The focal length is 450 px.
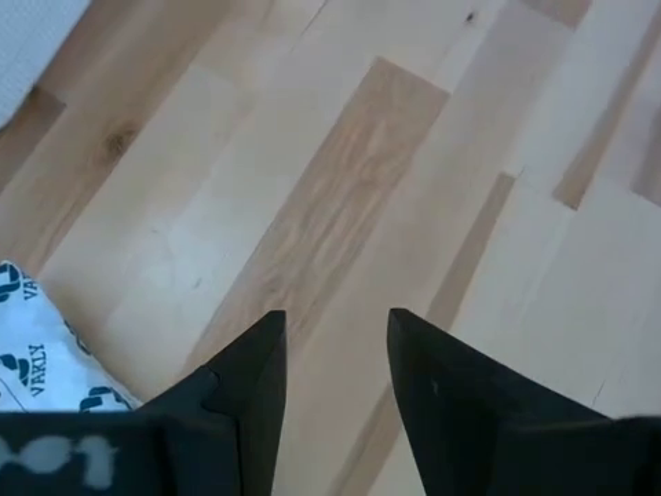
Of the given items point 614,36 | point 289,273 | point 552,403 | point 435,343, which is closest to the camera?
point 552,403

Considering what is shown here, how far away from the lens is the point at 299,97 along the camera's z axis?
0.25 m

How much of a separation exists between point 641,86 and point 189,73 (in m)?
0.26

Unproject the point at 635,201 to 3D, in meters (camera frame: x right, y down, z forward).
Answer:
(0.163, -0.025, 0.249)

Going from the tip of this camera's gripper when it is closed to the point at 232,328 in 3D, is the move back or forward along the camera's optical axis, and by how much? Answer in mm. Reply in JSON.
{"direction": "forward", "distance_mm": 108}

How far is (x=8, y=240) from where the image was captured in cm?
21.7

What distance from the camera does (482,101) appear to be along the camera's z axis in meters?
0.25

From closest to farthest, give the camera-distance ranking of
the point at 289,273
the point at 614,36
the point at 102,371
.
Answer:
1. the point at 102,371
2. the point at 289,273
3. the point at 614,36

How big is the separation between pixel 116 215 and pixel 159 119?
0.188ft

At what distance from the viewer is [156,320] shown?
21.5 cm

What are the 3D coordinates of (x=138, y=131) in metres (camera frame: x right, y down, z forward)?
(-0.104, -0.063, 0.234)

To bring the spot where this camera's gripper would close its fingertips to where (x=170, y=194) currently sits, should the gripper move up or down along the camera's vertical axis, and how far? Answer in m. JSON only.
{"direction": "up", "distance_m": 0.048}

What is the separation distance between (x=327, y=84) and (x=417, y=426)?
0.670ft

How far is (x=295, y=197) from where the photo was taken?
9.21 inches

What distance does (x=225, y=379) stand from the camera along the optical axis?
68 millimetres

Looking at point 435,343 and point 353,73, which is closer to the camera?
point 435,343

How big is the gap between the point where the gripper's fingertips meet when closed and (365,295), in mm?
118

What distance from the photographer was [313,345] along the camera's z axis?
0.720 ft

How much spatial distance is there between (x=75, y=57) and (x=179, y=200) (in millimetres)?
105

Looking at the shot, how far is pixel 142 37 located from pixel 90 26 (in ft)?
0.10

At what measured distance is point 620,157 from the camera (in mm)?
253

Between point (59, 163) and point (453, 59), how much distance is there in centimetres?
22.4

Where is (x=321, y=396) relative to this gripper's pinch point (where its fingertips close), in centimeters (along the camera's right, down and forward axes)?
(-0.8, 5.2, 10.5)

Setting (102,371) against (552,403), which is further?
(102,371)

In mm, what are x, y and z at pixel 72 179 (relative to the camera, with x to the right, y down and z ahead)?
(-136, -36, 226)

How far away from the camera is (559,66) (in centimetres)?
26.2

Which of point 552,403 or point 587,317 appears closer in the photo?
point 552,403
